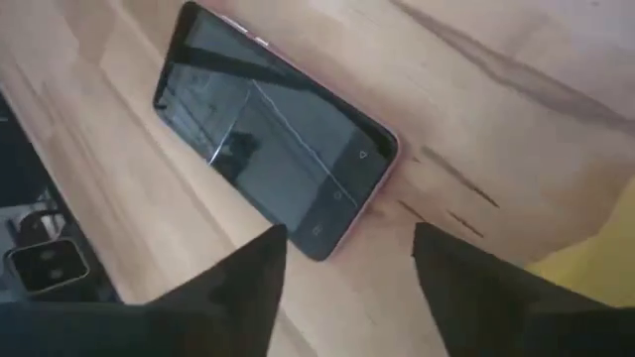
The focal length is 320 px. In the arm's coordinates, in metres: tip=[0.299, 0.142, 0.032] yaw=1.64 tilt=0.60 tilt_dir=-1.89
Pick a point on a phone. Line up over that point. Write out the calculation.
Phone: pixel (296, 148)
Going straight down, the gripper lands at: (383, 215)
Error right in the picture ≈ -0.044 m
Error up in the picture ≈ 0.027 m
Picture right, in the arm's axes = (cos(yaw), sin(yaw)) = (cos(1.64), sin(1.64)) = (-0.069, 0.998)
Picture up, in the arm's axes = (-sin(yaw), cos(yaw)) = (-0.998, -0.069)
Move = error right · picture right + error up · picture up = -0.044 · (-0.069, 0.998) + 0.027 · (-0.998, -0.069) = (-0.024, -0.046) m
New position = tip + move = (0.299, 0.142) + (-0.024, -0.046) = (0.275, 0.096) m
Distance to move = √((-0.024)² + (-0.046)²) = 0.052 m
Already lined up (within 0.02 m)? 0.052 ≥ 0.02, so no
